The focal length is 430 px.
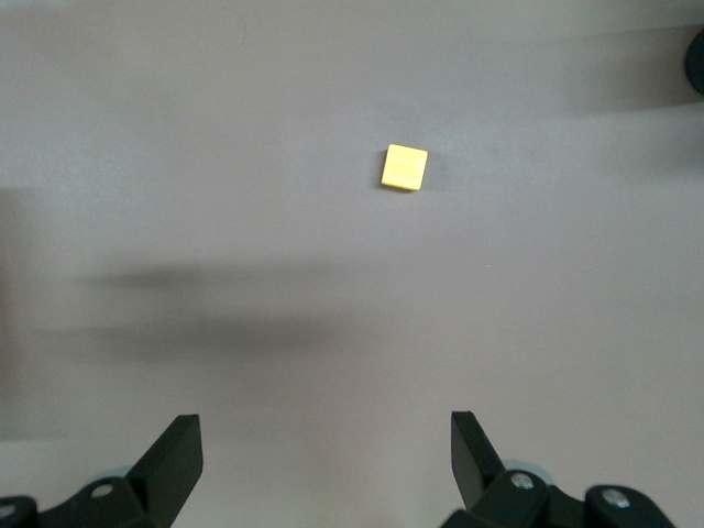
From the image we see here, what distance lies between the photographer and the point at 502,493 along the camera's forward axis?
0.330 ft

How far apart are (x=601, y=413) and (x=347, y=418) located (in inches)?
14.79

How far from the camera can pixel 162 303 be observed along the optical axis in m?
0.620

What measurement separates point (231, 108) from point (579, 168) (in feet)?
1.563

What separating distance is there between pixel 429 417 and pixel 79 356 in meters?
0.534

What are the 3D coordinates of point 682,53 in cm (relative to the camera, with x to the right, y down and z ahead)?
(42.1, -27.3, 54.3)

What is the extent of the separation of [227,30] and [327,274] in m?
0.352

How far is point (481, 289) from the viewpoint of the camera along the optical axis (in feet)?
1.969

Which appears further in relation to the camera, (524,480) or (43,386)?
(43,386)

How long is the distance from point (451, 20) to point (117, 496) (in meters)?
0.609

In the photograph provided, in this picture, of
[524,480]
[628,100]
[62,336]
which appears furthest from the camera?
[62,336]

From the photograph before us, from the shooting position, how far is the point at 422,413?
2.074ft

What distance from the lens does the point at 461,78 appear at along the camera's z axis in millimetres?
558

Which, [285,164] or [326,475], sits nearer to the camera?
[285,164]

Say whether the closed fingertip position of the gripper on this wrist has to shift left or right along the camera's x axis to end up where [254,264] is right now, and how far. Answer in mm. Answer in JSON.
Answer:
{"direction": "left", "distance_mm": 132}

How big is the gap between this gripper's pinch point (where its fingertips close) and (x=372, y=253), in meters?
0.442

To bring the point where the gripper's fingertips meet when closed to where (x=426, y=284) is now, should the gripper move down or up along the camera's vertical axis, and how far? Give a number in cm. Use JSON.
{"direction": "up", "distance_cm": 3.3}

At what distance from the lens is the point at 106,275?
2.021ft

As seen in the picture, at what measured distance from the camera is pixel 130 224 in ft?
1.979

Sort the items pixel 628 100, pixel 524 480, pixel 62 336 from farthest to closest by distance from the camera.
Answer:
1. pixel 62 336
2. pixel 628 100
3. pixel 524 480

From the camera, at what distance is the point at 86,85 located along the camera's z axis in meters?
0.575

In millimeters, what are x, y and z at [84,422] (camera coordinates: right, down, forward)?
(-420, 244, 654)

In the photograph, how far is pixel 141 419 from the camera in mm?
650

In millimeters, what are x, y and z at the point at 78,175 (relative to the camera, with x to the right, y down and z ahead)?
(-389, -127, 595)

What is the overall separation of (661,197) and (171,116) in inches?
26.63

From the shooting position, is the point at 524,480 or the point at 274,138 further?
the point at 274,138

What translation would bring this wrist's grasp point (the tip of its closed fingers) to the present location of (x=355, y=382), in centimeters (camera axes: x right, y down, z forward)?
(1.2, 11.2, 46.4)
